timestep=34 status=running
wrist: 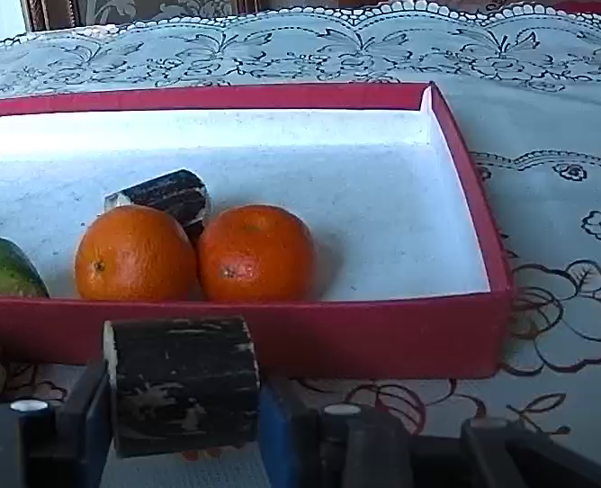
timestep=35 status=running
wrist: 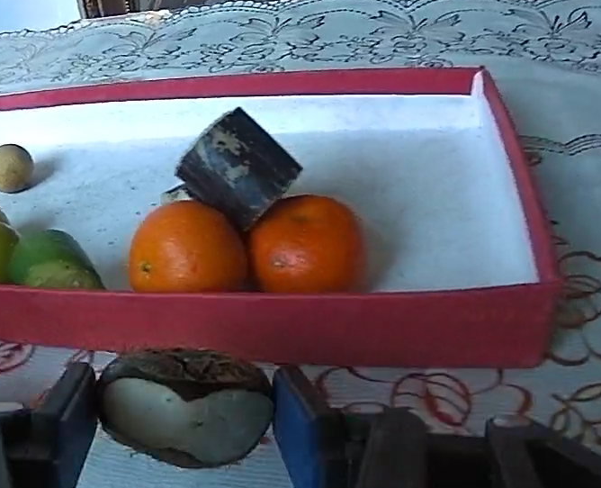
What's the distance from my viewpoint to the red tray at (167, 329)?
~21.4 centimeters
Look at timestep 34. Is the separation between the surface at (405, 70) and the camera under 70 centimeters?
Yep
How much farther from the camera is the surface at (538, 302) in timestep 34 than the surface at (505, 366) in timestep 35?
3.2 centimeters
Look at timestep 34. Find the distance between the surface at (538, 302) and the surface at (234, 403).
~15.0 centimeters
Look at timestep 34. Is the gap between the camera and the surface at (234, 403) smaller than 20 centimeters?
Yep
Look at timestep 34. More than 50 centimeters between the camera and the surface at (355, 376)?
Nope
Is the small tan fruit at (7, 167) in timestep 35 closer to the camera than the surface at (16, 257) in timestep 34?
Nope
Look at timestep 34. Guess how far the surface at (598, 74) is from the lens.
~47.4 centimeters
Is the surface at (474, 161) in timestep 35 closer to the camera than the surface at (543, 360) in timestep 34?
Nope
